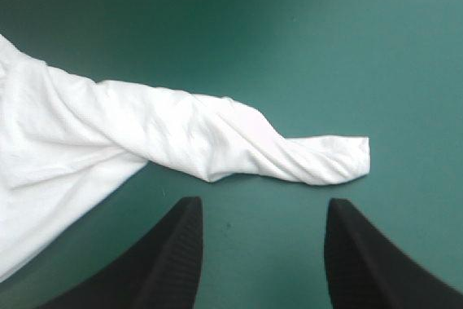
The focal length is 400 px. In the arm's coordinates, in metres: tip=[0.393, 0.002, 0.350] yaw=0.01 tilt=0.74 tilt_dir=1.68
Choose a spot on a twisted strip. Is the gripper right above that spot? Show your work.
Twisted strip: pixel (325, 157)
Going straight down, the gripper lands at: (284, 261)
Offset right in the picture ≈ 0.041 m
Offset up in the picture ≈ 0.095 m
Picture right, in the arm's axes = (cos(yaw), sin(yaw)) = (cos(0.01), sin(0.01)) = (1.000, 0.010)
Picture up, in the arm's axes = (-sin(yaw), cos(yaw)) = (-0.010, 1.000)
Move = offset right × picture right + offset up × picture up = 0.041 × (1.000, 0.010) + 0.095 × (-0.010, 1.000) = (0.040, 0.095) m
Target = tip + move = (0.393, 0.002) + (0.040, 0.095) = (0.433, 0.097) m
Distance to move = √(0.040² + 0.095²) = 0.103 m
Lined up (within 0.02 m)? 0.103 ≥ 0.02, so no
